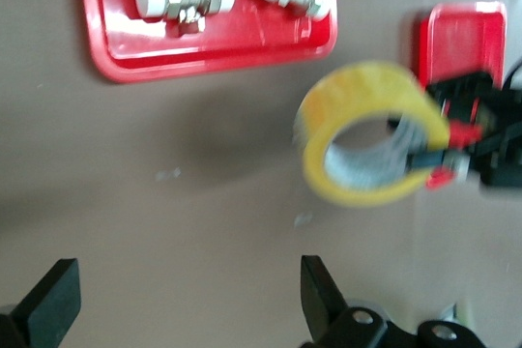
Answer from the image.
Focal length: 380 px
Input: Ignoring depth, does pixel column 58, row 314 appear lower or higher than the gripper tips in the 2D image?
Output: lower
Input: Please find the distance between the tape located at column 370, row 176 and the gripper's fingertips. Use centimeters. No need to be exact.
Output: 25
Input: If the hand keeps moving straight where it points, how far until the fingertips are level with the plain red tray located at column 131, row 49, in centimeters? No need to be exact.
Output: 26
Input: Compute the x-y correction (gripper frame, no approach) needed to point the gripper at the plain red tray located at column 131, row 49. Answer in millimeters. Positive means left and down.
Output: [82, -119]
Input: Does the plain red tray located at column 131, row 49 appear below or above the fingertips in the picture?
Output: above
